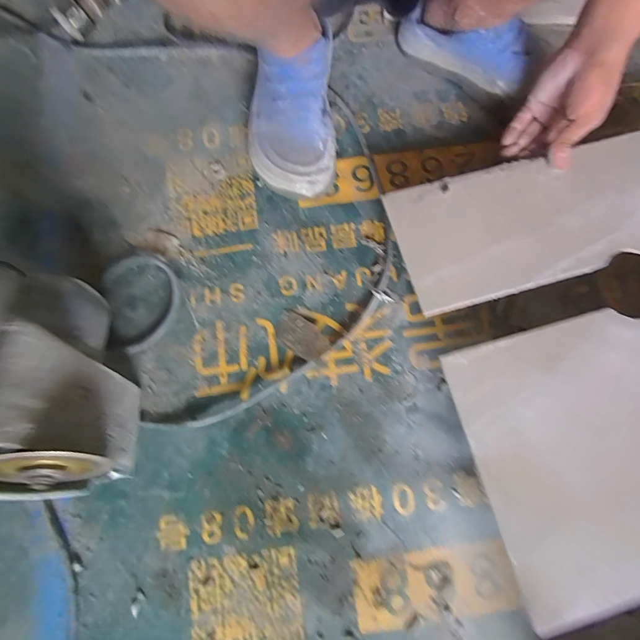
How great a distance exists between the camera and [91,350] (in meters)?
0.351

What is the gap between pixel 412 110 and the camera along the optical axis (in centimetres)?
49.5

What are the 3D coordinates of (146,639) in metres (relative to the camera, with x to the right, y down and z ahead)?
(-0.178, 0.327, 0.353)

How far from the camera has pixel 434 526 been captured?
379 mm

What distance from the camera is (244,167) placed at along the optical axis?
0.473 meters

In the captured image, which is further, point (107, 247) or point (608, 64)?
point (107, 247)

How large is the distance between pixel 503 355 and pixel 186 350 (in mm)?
359

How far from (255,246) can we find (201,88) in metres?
0.268

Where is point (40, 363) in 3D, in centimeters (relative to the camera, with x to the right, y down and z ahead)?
(-22.3, 3.4, 27.5)

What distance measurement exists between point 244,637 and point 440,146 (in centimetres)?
63.4

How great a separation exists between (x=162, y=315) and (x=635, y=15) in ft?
1.898

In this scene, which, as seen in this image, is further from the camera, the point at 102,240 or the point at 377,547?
the point at 102,240

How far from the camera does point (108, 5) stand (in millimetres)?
495

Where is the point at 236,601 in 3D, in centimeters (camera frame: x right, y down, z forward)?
(-8.7, 29.5, 36.2)

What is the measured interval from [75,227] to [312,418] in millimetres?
392

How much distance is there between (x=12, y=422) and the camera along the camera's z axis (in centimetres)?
24.4

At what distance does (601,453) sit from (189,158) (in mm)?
593

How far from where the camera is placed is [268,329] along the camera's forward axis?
426mm

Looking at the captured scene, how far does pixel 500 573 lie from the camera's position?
369mm

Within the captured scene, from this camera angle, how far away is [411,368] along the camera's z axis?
16.49 inches
